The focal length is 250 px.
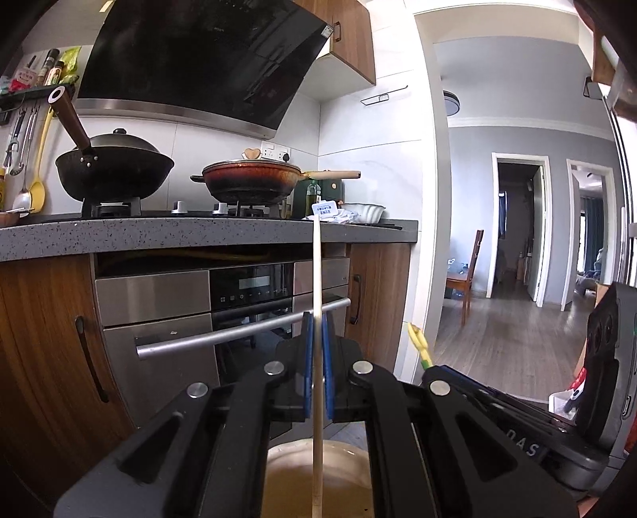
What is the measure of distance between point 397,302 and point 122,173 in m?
1.019

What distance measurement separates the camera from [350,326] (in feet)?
2.365

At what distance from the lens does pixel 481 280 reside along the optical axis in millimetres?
2906

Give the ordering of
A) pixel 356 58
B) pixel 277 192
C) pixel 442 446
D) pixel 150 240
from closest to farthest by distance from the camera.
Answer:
pixel 442 446 → pixel 150 240 → pixel 277 192 → pixel 356 58

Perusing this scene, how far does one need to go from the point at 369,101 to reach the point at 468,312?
2.184 meters

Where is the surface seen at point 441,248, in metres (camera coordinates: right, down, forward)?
(0.557, -0.055, 0.983)

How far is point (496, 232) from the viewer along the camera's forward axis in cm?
268.9

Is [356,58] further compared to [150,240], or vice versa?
[356,58]

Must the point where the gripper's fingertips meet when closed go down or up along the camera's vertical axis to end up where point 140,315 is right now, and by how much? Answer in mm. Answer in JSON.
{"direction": "down", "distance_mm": 50}

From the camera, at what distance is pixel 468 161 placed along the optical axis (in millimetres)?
2806

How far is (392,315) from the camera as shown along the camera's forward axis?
939 millimetres

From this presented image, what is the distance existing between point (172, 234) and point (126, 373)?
9.81 inches

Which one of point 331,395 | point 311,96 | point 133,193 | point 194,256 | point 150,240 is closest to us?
point 331,395

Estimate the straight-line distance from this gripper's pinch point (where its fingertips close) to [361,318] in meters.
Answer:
0.667

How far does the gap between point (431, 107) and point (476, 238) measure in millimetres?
1445

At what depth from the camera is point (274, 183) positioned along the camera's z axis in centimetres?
68.1

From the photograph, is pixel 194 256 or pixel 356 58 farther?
pixel 356 58

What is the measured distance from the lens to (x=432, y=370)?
145 mm

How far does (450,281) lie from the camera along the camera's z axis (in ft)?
6.635

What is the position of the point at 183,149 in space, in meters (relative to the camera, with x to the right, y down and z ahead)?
(-0.519, -0.441, 0.792)

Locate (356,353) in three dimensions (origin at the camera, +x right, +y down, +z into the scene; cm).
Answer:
(1.6, 3.6, 9.1)

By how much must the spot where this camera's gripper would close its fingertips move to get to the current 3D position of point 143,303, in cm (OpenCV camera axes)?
(-26.8, 3.1, 17.8)

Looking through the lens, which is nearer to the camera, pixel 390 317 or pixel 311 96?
pixel 390 317

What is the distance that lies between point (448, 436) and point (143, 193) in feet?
2.303

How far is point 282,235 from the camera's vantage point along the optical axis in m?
0.461

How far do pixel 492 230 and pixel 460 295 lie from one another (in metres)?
1.033

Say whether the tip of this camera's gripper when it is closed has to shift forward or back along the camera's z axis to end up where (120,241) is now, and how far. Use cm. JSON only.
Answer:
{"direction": "forward", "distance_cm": 12.1}
